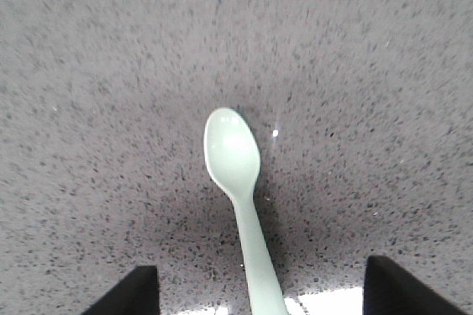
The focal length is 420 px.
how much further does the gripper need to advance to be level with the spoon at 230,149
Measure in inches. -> 5.6
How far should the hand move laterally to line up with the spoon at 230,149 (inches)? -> 0.6 left
